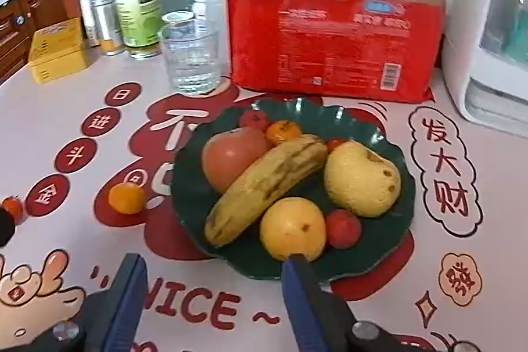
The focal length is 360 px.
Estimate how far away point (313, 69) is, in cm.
43.1
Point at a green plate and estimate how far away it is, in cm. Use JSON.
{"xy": [194, 198], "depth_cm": 33.1}
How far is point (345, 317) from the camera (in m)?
0.086
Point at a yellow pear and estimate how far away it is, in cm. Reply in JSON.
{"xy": [362, 182], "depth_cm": 27.9}
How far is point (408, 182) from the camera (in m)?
0.309
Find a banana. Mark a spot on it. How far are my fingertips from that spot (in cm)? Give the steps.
Where the fingertips would meet: at (217, 267), depth ≈ 12.9 cm
Banana: at (291, 161), depth ≈ 28.8 cm
Ahead = object depth − fingertip depth = 28.8 − 12.9 = 15.9 cm
Right of the fingertips ≈ 6.3 cm
Down from the fingertips ≈ -4.3 cm
Total distance = √(ahead² + right² + down²) = √(15.9² + 6.3² + (-4.3)²) = 17.6 cm
